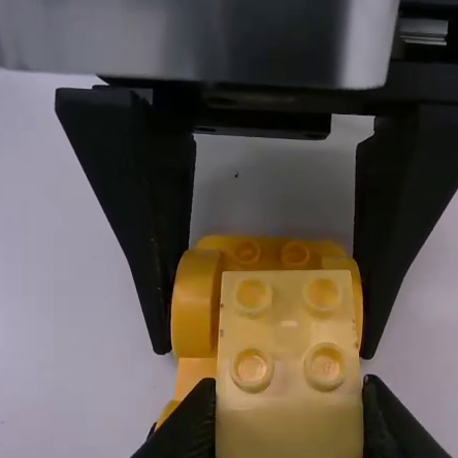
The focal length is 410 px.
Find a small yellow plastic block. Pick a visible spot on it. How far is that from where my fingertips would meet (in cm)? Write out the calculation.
Where the fingertips would meet: pixel (288, 399), depth ~ 9.5 cm
Small yellow plastic block: pixel (288, 374), depth ~ 9.0 cm
Ahead = object depth - fingertip depth = 9.0 - 9.5 = -0.5 cm
Right of the fingertips ~ 0.0 cm
Down from the fingertips ~ -0.7 cm
Distance = sqrt(ahead**2 + right**2 + down**2) = sqrt((-0.5)**2 + 0.0**2 + (-0.7)**2) = 0.9 cm
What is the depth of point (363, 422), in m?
0.086
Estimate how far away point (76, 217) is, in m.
0.165
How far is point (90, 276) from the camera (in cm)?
15.3
